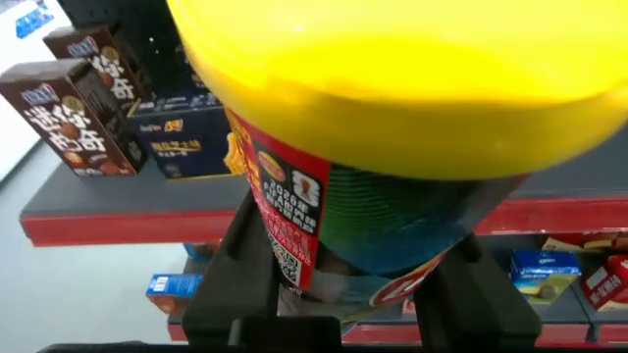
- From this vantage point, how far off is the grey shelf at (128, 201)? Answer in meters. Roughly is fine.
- 0.40 meters.
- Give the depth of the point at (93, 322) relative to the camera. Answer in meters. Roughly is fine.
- 1.15 meters.
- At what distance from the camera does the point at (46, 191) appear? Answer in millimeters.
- 426 millimeters.
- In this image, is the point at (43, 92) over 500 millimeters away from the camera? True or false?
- False.
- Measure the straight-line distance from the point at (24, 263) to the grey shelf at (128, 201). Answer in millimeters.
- 1347 millimeters.
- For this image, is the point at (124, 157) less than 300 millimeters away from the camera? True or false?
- False.
